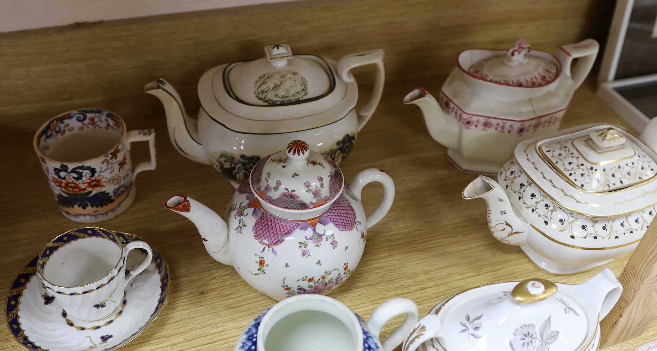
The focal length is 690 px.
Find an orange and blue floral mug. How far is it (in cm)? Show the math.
Location: (91, 163)
Edge pixels: (69, 112), (115, 215)
Size in the image = √((115 − 69)² + (215 − 112)²) = 113 px
True size ≈ 12.6 cm
Distance = focal length × true size ÷ size in the image = 690 × 12.6 ÷ 113 = 76.9 cm
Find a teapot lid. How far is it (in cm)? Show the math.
Location: (279, 78)
Edge pixels: (224, 82), (333, 77)
Size in the image = √((333 − 224)² + (82 − 77)²) = 109 px
True size ≈ 11.6 cm
Distance = focal length × true size ÷ size in the image = 690 × 11.6 ÷ 109 = 73.4 cm
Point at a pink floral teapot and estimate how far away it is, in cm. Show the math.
Location: (291, 223)
Edge pixels: (202, 238), (391, 205)
Size in the image = √((391 − 202)² + (238 − 205)²) = 192 px
True size ≈ 17.9 cm
Distance = focal length × true size ÷ size in the image = 690 × 17.9 ÷ 192 = 64.3 cm
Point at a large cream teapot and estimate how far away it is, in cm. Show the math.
Location: (270, 108)
Edge pixels: (169, 127), (382, 86)
Size in the image = √((382 − 169)² + (127 − 86)²) = 217 px
True size ≈ 23.0 cm
Distance = focal length × true size ÷ size in the image = 690 × 23.0 ÷ 217 = 73.1 cm
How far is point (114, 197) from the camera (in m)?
0.77
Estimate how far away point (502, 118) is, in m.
0.77
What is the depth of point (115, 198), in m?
0.77
